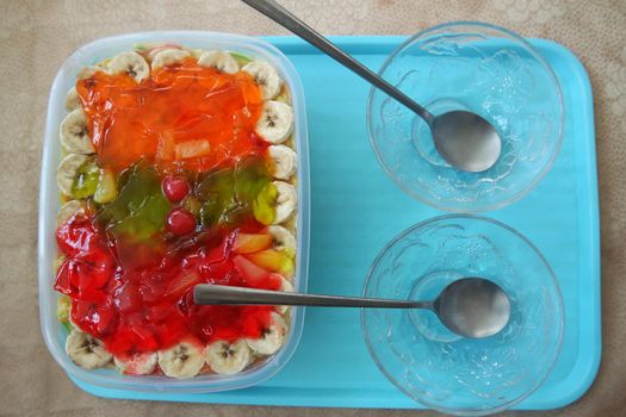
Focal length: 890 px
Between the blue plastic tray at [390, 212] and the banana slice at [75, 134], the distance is 21cm.
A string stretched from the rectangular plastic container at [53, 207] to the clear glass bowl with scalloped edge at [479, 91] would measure 28cm.
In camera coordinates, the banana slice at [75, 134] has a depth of 56cm.
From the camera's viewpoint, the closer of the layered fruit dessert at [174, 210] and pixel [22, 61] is the layered fruit dessert at [174, 210].
